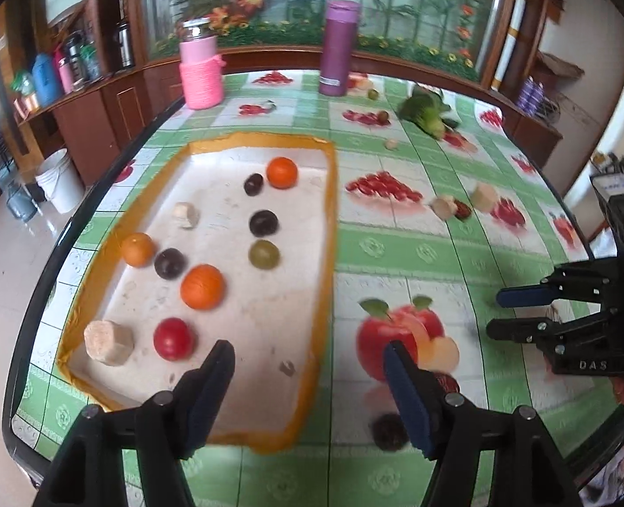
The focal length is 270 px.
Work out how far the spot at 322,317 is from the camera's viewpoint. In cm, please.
15.1

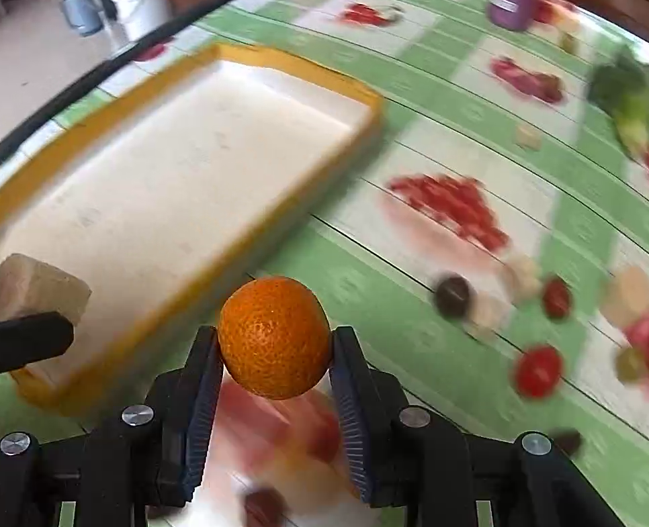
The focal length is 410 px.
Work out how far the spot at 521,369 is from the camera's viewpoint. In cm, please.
20.9

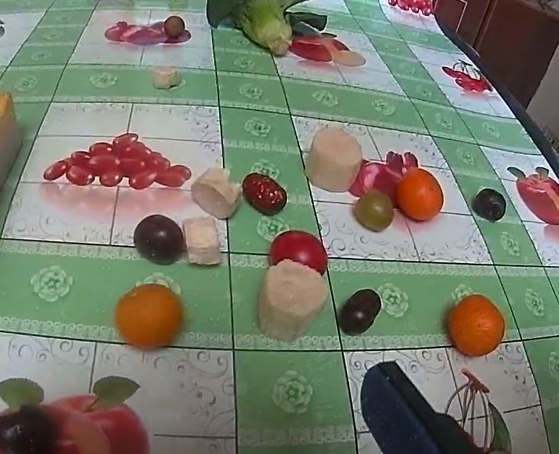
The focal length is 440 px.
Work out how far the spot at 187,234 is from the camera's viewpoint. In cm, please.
22.5

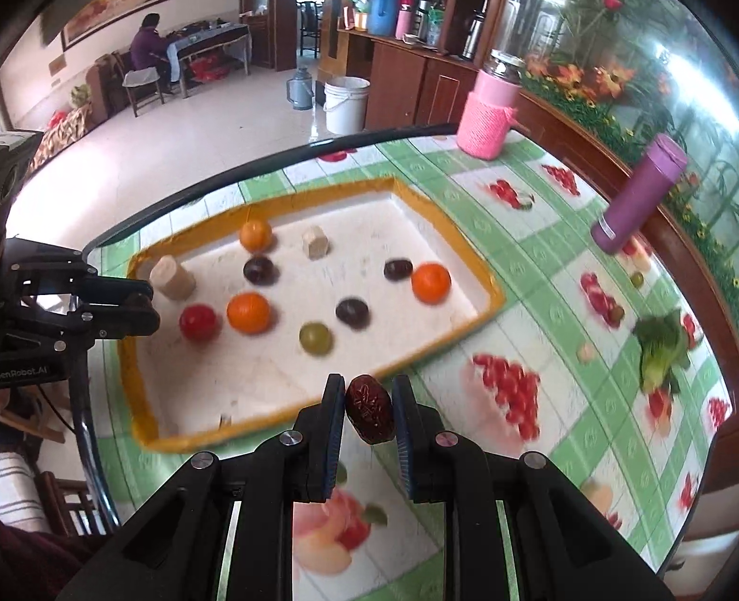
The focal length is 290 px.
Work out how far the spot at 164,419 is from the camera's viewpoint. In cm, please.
16.9

